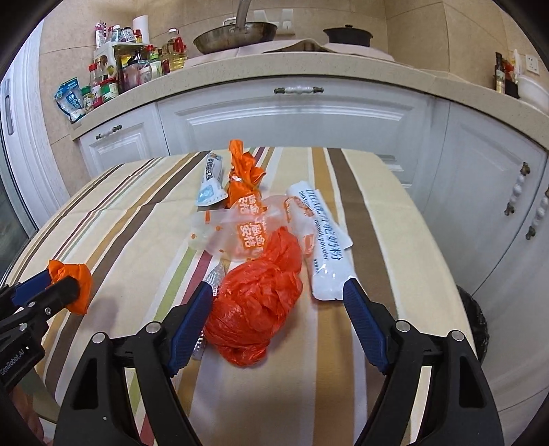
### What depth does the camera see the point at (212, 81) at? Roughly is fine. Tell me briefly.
40 cm, roughly.

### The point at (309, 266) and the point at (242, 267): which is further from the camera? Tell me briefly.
The point at (309, 266) is the more distant one.

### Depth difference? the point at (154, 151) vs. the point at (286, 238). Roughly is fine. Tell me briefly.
Estimated 38 cm.

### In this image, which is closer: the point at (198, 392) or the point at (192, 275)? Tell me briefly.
The point at (198, 392), by the look of it.

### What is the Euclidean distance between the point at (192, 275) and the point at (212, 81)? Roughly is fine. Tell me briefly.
Looks like 47 cm.

